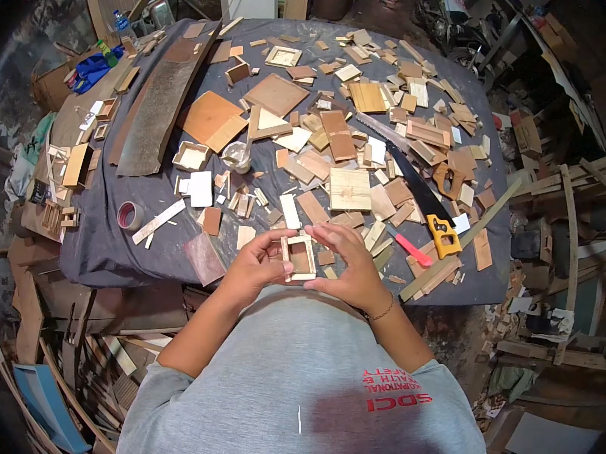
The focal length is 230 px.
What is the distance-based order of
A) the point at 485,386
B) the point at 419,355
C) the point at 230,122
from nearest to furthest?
the point at 419,355 → the point at 230,122 → the point at 485,386

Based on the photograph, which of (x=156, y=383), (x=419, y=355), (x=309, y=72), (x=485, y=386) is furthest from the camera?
(x=485, y=386)

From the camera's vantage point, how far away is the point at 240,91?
0.691m

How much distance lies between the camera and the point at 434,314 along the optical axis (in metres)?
1.393

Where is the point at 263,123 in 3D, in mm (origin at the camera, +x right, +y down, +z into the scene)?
(-122, -318, 661)

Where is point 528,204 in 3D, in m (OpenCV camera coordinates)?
(2.173, -0.241, 1.440)

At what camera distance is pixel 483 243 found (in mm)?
666

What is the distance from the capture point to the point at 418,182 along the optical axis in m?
0.676

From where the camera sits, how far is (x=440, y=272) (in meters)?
0.628

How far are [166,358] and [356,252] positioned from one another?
0.354 meters

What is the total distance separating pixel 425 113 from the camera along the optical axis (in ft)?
2.398

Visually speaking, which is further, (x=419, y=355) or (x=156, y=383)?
(x=419, y=355)

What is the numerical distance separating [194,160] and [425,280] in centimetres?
77.8

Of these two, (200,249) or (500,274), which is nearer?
(200,249)

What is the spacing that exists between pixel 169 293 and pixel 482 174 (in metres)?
1.544

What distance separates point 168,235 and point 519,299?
2.594m

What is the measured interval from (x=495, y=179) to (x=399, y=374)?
36.98 inches

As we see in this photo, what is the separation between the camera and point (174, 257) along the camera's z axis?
0.587 meters

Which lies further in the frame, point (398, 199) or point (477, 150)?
point (477, 150)

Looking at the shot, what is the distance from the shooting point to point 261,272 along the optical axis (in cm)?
29.9

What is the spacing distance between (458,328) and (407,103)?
1.602 metres

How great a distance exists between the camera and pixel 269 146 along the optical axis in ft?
2.184

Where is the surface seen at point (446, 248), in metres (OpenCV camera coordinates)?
(0.441, 0.064, 0.619)
